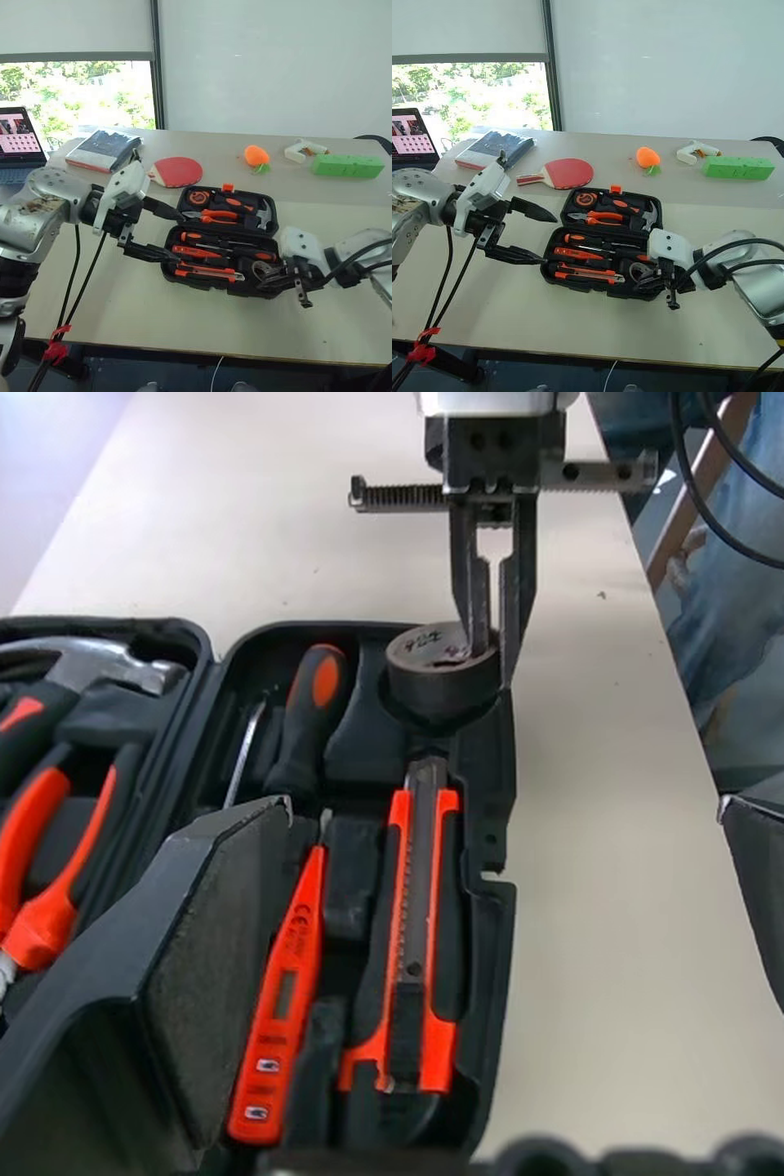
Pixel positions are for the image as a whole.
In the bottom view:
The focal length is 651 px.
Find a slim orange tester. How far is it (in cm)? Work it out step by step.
Position in the image: (278, 997)
Endpoints: (251, 1143), (321, 844)
Apparent size = √((321 - 251)² + (1143 - 844)²) = 307 px
Actual size ≈ 10.2 cm
Depth = focal length · actual size / apparent size = 651 · 10.2 / 307 = 21.6 cm
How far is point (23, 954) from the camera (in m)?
0.22
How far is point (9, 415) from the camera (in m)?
0.47
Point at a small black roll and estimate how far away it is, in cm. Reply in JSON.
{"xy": [438, 670], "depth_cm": 27.2}
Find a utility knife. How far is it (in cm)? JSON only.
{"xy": [415, 930], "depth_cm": 23.1}
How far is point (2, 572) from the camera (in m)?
0.36
